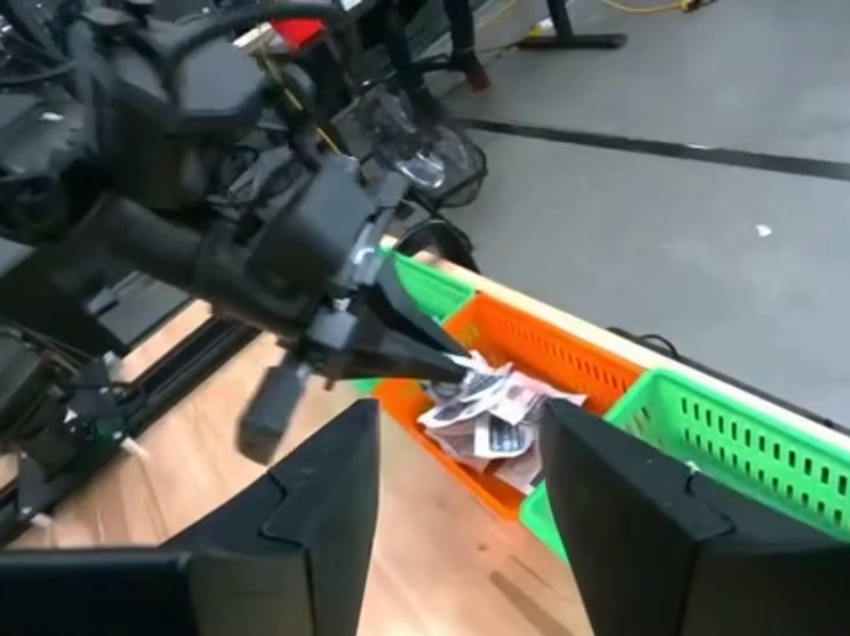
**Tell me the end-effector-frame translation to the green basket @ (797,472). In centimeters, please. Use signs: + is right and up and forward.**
(16.8, -10.5, 12.9)

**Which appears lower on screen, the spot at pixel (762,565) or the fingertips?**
the spot at pixel (762,565)

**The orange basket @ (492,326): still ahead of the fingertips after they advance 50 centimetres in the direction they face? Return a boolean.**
false

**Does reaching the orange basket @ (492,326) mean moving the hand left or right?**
right

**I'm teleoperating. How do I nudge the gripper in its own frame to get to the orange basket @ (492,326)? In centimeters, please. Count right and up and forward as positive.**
(4.8, -10.0, 30.5)

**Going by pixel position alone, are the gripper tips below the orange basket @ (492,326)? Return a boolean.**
true

